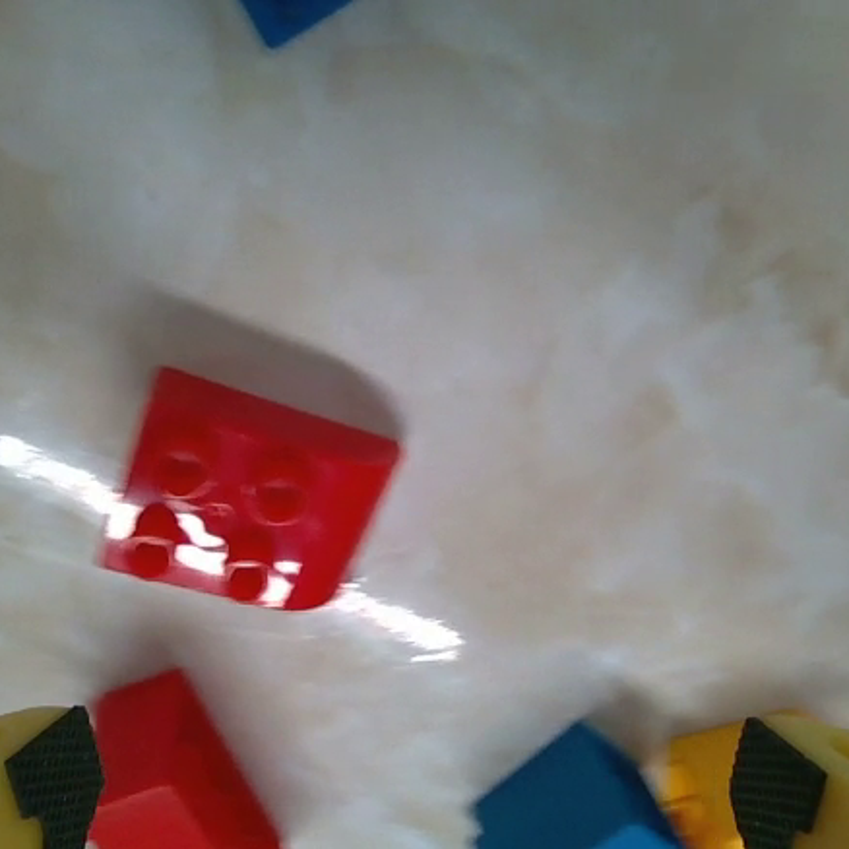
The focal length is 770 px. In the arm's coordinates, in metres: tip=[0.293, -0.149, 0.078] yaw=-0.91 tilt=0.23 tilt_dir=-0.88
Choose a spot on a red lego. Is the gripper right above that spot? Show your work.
Red lego: pixel (247, 497)
Where the gripper would land: (354, 543)
Offset right in the picture ≈ -0.019 m
Offset up in the picture ≈ 0.013 m
Picture right, in the arm's axes = (cos(yaw), sin(yaw)) = (cos(-0.91), sin(-0.91)) = (0.614, -0.790)
Picture up, in the arm's axes = (-sin(yaw), cos(yaw)) = (0.790, 0.614)
Move = offset right × picture right + offset up × picture up = -0.019 × (0.614, -0.790) + 0.013 × (0.790, 0.614) = (-0.001, 0.023) m
New position = tip + move = (0.293, -0.149) + (-0.001, 0.023) = (0.292, -0.126) m
Length of the move = √((-0.001)² + 0.023²) = 0.023 m
Lined up (within 0.02 m)? 0.023 ≥ 0.02, so no
